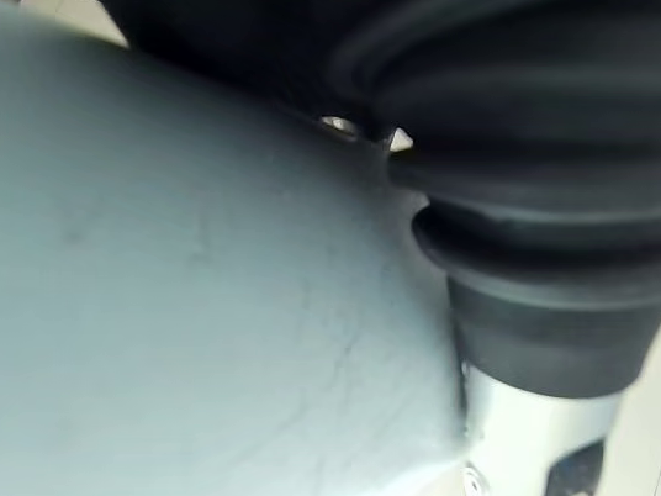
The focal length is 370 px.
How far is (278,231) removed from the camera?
6.4 cm

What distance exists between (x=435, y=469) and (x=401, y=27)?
8.3 cm

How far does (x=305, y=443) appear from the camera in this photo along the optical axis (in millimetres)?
63

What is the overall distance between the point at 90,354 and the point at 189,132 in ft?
0.115

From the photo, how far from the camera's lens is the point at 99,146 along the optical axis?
2.24 inches

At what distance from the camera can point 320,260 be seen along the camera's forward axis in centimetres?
6.6

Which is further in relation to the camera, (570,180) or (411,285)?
(411,285)

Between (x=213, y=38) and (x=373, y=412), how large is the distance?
0.073m

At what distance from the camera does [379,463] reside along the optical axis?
72mm

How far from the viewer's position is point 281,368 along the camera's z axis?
6.1 centimetres

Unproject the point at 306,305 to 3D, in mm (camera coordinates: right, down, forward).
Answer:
(-4, 10, 63)

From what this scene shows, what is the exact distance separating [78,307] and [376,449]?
0.182 ft

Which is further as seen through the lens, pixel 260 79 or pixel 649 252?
pixel 260 79

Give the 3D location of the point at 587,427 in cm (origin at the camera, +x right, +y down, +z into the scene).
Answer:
(4.9, 3.4, 6.6)

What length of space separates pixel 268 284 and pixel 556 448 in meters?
0.063

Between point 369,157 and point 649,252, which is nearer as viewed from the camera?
point 649,252

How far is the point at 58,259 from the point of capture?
52 millimetres

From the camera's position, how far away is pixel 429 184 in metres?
0.057

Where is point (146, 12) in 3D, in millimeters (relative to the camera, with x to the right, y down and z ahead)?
(-31, -39, 67)

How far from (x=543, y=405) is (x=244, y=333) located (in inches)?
2.15

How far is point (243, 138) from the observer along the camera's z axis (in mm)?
66
